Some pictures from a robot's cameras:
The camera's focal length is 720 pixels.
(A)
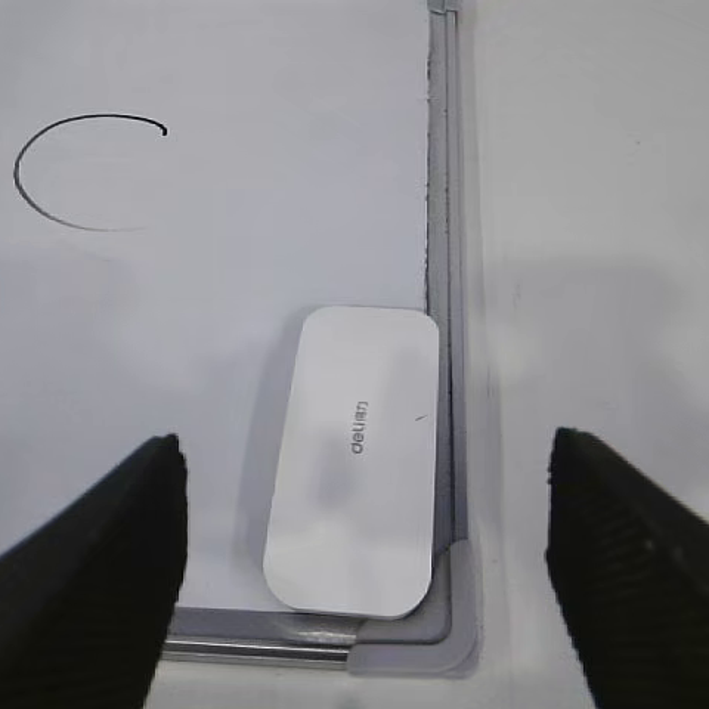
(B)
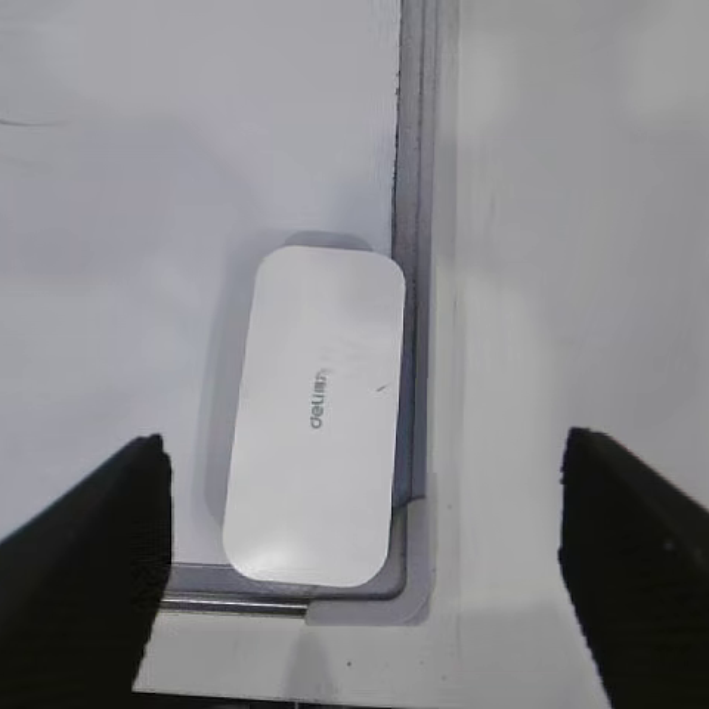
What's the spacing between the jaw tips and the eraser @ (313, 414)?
157 mm
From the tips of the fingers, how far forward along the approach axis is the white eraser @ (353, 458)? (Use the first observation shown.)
134 mm
